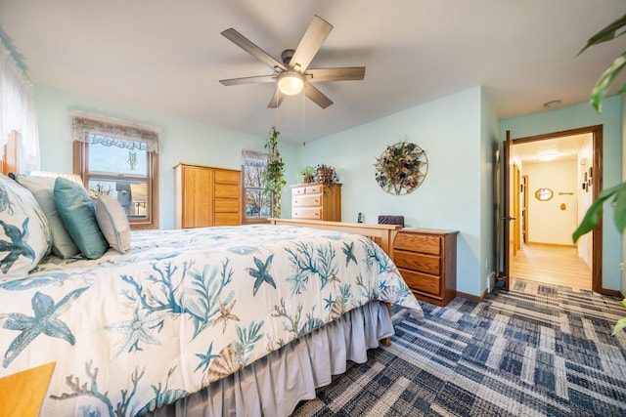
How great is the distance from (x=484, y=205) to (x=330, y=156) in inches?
105

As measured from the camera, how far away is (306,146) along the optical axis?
16.8 feet

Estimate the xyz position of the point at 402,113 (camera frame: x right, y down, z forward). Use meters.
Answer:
(1.32, -1.40, 3.37)

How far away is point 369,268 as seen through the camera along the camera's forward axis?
5.58ft

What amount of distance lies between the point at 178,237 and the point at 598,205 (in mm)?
1921

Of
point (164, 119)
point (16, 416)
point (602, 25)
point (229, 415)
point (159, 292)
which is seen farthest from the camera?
point (164, 119)

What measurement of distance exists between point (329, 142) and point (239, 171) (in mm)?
1853

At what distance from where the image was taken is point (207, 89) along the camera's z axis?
2746 millimetres

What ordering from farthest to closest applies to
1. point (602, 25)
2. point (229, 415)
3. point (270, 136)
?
point (270, 136)
point (602, 25)
point (229, 415)

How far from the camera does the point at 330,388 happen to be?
1442mm

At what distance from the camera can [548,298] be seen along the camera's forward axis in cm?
276

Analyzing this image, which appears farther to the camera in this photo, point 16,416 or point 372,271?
point 372,271

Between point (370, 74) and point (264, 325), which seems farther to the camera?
point (370, 74)

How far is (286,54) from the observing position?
1996mm

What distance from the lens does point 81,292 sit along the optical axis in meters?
0.75

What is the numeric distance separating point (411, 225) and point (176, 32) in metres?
3.38

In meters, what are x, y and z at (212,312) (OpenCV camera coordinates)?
(-0.42, 0.43, 0.96)

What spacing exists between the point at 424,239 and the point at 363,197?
1.44 metres

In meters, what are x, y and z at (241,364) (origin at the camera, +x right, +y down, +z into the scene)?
(-0.32, 0.70, 1.02)

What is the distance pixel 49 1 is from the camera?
1.58 meters

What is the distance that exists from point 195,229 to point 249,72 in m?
1.71

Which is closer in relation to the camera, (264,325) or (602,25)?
(264,325)

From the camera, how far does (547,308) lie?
2.50 m
